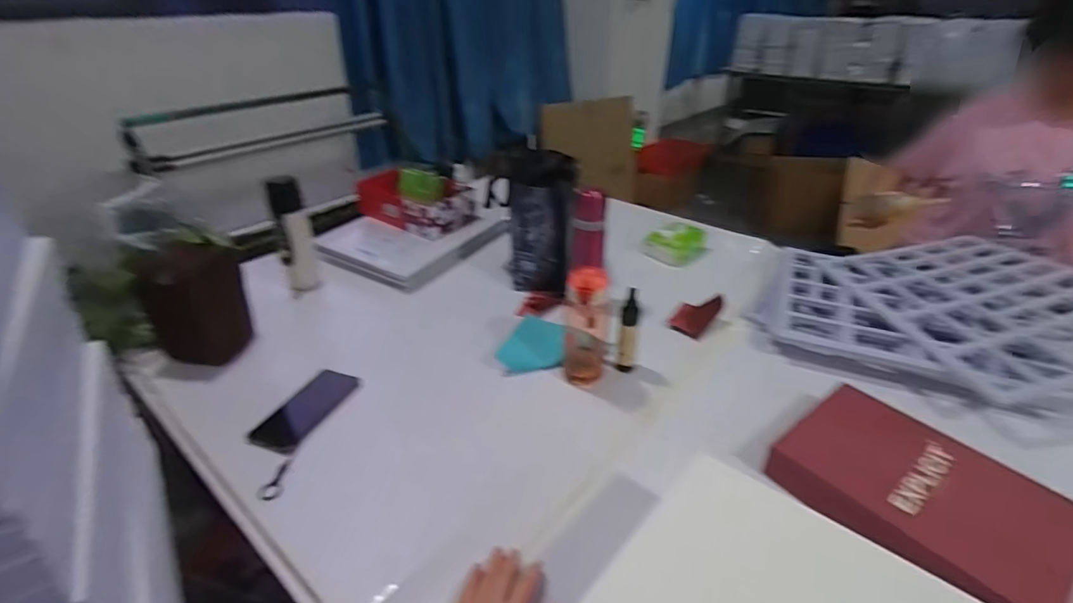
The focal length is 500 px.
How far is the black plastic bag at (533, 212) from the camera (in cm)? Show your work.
Edge pixels: (538, 148), (522, 292)
Physical span ≈ 31.1 cm
Apparent span = sqrt((538 - 522)^2 + (292 - 148)^2) = 145 px
Distance = focal length * physical span / apparent span = 500 * 31.1 / 145 = 107.2 cm
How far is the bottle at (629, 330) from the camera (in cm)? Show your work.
Edge pixels: (632, 287), (623, 372)
Physical span ≈ 14.2 cm
Apparent span = sqrt((632 - 623)^2 + (372 - 287)^2) = 85 px
Distance = focal length * physical span / apparent span = 500 * 14.2 / 85 = 83.5 cm
